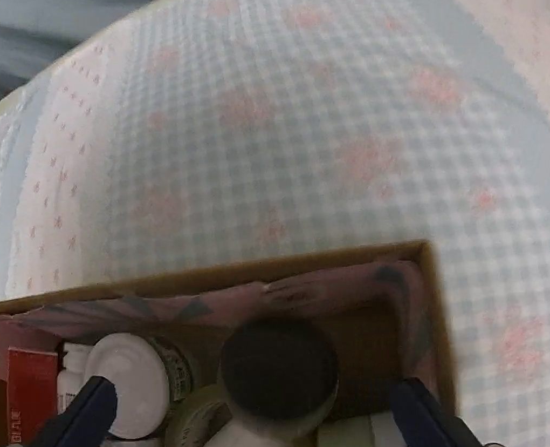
Operator: From the camera, how far is pixel (2, 80) in millimetres? Leave out the unit.
Robot: 636
Operator: Pixel (388, 167) — depth in millimetres? Leave out the unit.
Robot: 233
Operator: What distance is there between pixel (77, 336) and pixel (20, 219) in millimetres? Leave out the unit.
Robot: 216
Operator: Out of pixel (77, 336) and pixel (351, 90), which is closer in?
Robot: pixel (77, 336)
Operator: Camera-to-pixel (403, 49) range in millimetres? Leave out the unit.
Robot: 270
Operator: Pixel (487, 252) vs pixel (20, 219), which is nearer the lens?
Robot: pixel (487, 252)
